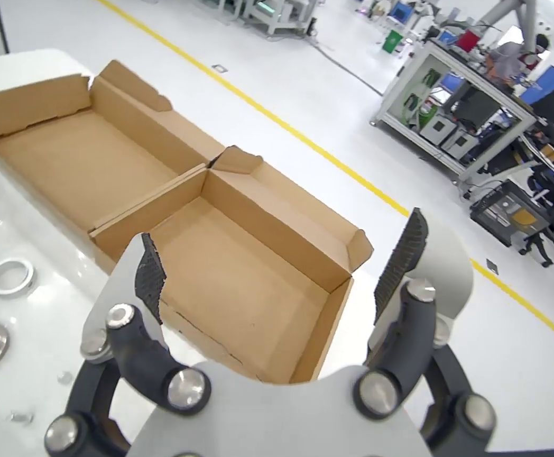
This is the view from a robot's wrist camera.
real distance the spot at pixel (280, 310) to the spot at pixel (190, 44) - 2.8 m
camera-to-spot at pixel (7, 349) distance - 0.3 m
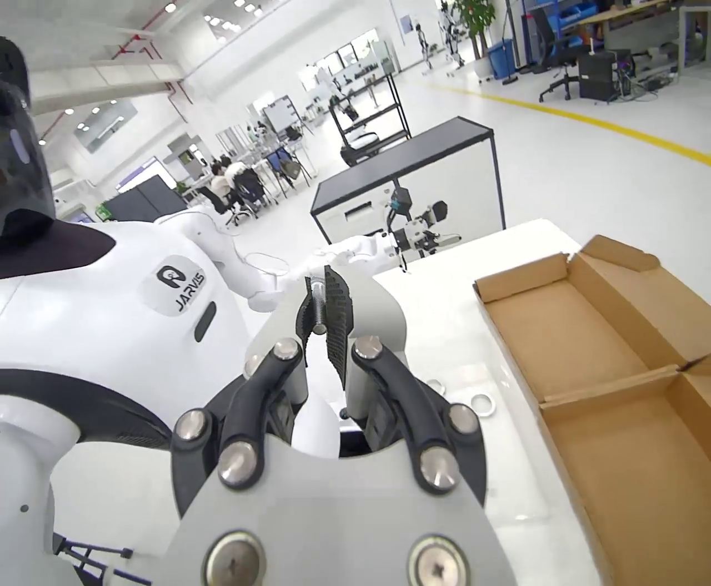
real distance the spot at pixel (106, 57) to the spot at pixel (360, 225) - 7.0 m
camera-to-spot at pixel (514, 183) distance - 2.1 m
